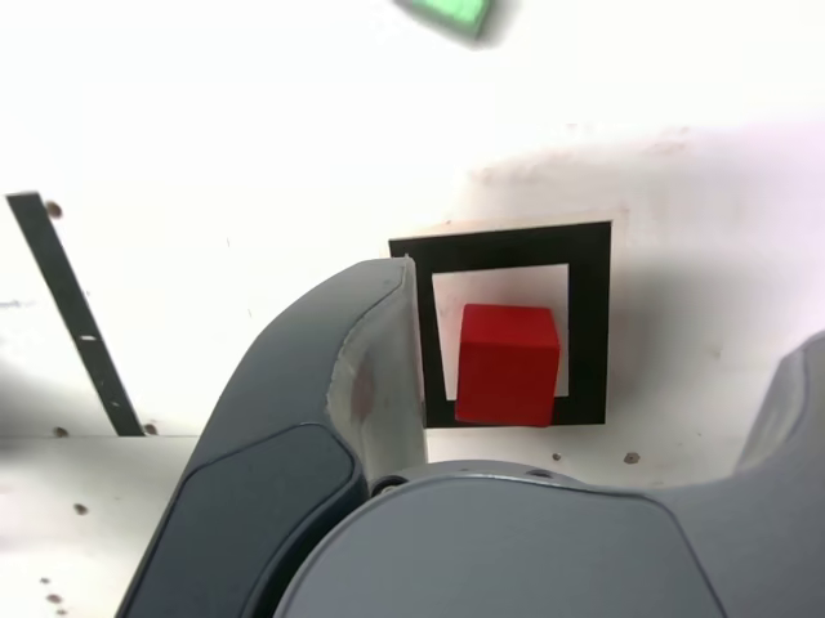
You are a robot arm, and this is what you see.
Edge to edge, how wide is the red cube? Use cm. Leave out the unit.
3.9
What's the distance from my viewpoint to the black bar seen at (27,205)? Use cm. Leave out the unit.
25.0
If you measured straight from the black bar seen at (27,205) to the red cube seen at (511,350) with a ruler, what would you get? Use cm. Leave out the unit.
24.7
